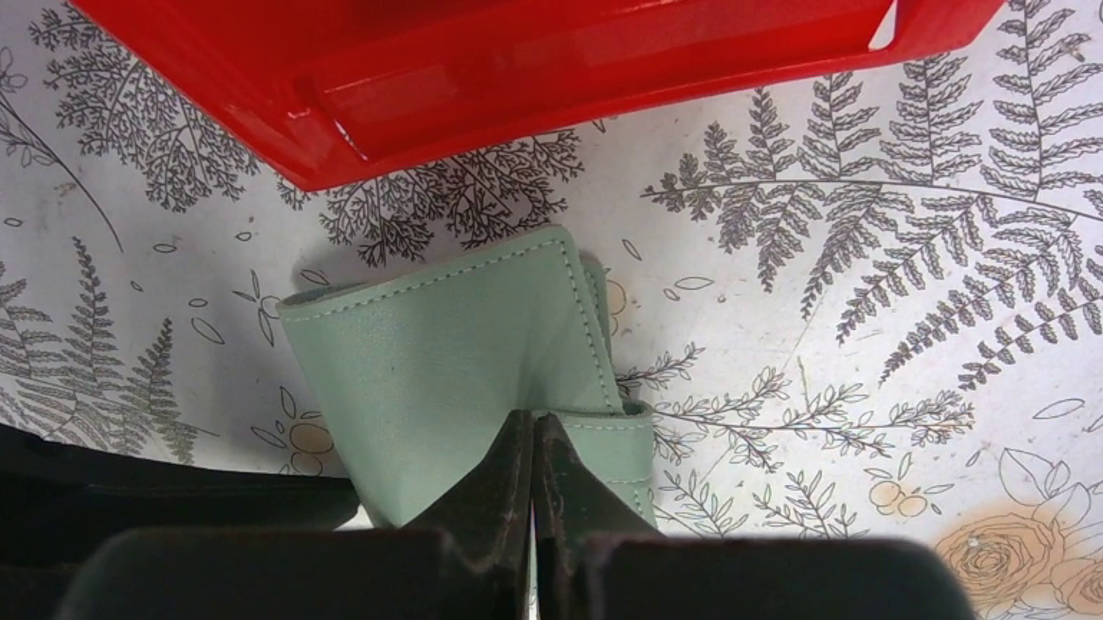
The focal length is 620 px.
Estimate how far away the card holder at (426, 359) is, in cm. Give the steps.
Actual size ≈ 7.6 cm
Edge pixels: (336, 447), (615, 372)
Size in pixels = √((615 − 336)² + (447 − 372)²) = 289 px
Distance from the camera = focal length × actual size ÷ size in pixels = 620 × 7.6 ÷ 289 = 16.3 cm
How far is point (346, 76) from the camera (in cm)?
9.4
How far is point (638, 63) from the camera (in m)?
0.10
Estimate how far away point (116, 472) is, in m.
0.14
